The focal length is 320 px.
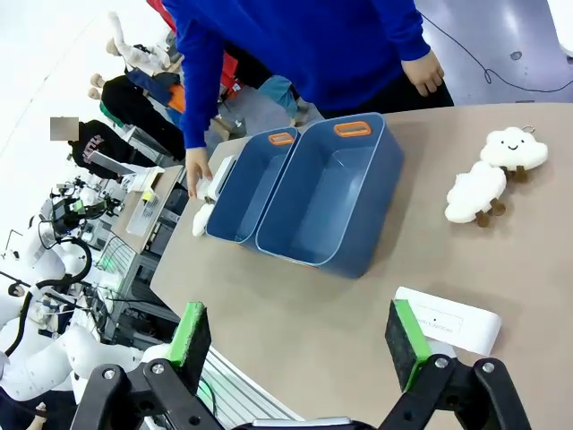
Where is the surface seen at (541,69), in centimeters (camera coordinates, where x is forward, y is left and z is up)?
(117.4, -130.5, 77.9)

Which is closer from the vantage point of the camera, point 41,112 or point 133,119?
point 133,119

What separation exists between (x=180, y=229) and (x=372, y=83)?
776 mm

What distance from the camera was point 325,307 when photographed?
1.757 ft

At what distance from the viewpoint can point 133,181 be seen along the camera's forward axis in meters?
2.461

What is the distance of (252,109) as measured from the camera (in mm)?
3502

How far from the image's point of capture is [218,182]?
0.875m

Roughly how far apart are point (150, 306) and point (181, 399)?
2116mm

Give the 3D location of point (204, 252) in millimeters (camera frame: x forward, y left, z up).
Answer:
(903, 234, -88)

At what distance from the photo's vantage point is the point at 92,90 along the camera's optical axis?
339.3 cm

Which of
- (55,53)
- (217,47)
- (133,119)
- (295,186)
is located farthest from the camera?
(55,53)

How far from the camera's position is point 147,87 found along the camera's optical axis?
2.834 meters

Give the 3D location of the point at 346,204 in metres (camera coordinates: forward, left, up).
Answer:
(0.604, -0.112, 0.031)

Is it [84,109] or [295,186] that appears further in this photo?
[84,109]

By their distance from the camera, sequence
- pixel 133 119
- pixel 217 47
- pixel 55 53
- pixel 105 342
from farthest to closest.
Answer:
pixel 55 53, pixel 133 119, pixel 105 342, pixel 217 47

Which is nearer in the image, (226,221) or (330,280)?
(330,280)

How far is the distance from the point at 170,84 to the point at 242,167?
8.841ft

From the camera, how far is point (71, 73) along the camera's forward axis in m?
3.949

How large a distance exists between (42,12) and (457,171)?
609.0 cm

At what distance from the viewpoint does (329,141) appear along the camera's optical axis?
2.145ft

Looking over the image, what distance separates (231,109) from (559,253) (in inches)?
161.64

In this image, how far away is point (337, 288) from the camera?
0.539 metres

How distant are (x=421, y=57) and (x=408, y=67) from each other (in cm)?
3.5
